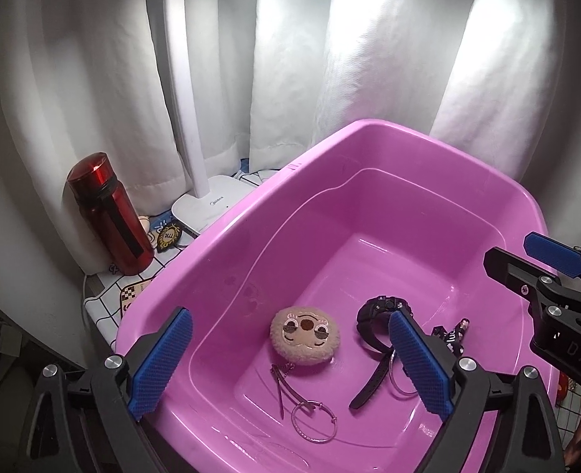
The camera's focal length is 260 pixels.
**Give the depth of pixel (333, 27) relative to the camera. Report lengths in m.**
Roughly 0.215 metres from the viewpoint.

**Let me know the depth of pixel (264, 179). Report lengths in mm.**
It's about 492 millimetres away.

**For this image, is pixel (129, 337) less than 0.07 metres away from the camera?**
No.

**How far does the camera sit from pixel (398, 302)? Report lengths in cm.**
I'd estimate 26.2 centimetres.

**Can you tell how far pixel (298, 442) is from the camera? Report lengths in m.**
I'd say 0.205 metres.

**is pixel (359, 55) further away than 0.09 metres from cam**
Yes.

